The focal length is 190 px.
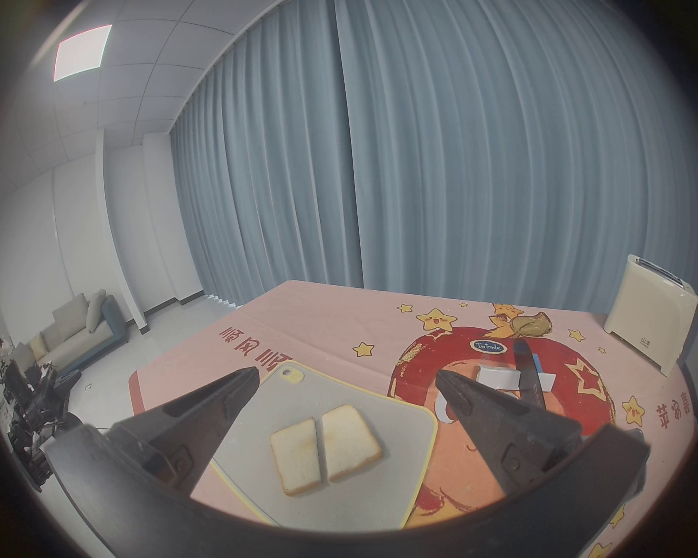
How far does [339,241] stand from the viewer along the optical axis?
42.41 inches

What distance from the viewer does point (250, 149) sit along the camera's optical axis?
113.1cm

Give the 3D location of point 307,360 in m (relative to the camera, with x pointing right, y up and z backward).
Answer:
(-0.072, -0.140, -0.307)

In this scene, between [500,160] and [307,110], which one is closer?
[500,160]

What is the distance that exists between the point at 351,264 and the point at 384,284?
21.9 cm

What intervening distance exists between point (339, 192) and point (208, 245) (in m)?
1.995

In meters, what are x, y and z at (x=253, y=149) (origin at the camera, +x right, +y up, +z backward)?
(-0.701, 0.955, -1.128)

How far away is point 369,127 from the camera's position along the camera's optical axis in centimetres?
75.3

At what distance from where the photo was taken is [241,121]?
1076 millimetres

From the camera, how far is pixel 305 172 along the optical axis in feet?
3.345

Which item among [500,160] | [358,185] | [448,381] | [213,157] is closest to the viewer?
[448,381]

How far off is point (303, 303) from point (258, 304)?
0.491 ft

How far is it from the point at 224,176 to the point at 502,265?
6.954 ft

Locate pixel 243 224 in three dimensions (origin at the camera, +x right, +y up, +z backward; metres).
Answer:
(-0.922, 0.477, -1.492)

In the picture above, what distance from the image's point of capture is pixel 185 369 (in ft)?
0.930

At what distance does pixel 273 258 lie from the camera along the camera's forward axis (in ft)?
4.809

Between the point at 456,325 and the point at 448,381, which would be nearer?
the point at 448,381

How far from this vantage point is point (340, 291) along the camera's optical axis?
0.546 metres

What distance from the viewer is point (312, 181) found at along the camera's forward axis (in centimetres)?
98.4

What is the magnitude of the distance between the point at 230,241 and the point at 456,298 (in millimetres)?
1967

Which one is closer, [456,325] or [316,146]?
[456,325]

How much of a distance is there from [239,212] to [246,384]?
177.0cm

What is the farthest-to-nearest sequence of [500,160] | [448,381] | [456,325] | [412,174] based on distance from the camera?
[412,174] → [500,160] → [456,325] → [448,381]
